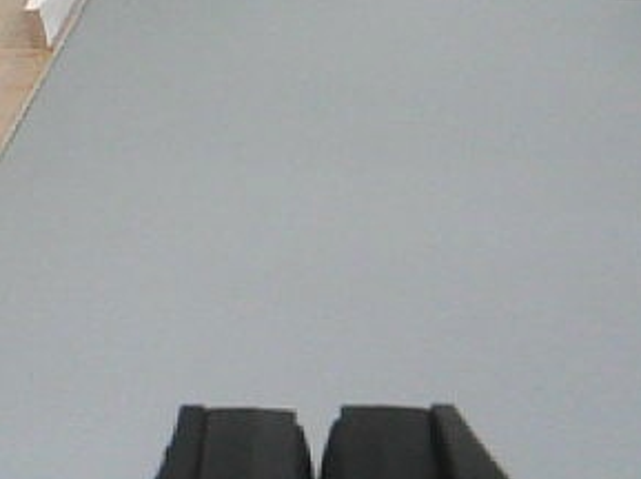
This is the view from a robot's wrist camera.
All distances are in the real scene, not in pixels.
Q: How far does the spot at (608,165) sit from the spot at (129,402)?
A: Approximately 0.83 m.
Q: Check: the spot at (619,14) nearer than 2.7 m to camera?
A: Yes.
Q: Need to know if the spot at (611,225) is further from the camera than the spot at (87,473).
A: Yes.
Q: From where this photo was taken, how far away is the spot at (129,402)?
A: Approximately 1.33 m.
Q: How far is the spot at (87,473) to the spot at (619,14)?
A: Approximately 1.37 m.
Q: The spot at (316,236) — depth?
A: Approximately 1.57 m.
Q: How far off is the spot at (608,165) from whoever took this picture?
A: Approximately 1.70 m.
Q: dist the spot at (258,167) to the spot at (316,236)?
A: Approximately 0.19 m.
